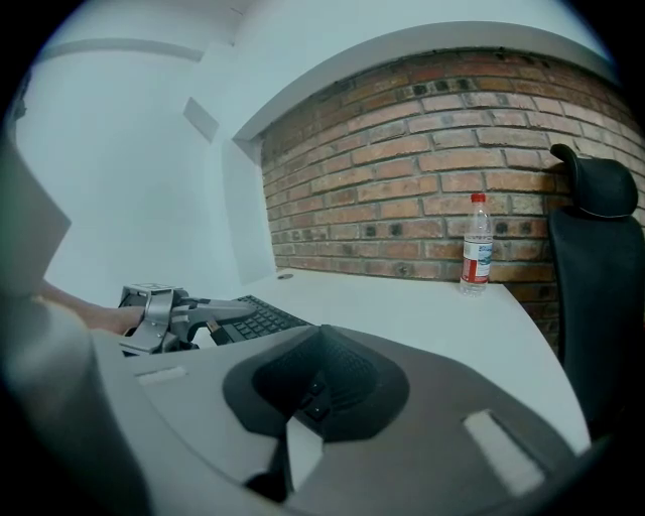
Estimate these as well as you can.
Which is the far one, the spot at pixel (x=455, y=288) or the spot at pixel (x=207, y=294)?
The spot at pixel (x=207, y=294)
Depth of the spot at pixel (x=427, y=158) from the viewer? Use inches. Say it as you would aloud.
Thirteen inches
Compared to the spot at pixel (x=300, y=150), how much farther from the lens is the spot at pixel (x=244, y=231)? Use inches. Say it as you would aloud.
Five inches
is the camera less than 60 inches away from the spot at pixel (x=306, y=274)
Yes
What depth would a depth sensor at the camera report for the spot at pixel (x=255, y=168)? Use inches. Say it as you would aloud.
Twenty-seven inches
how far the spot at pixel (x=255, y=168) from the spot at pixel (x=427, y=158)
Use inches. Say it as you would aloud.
Thirty inches
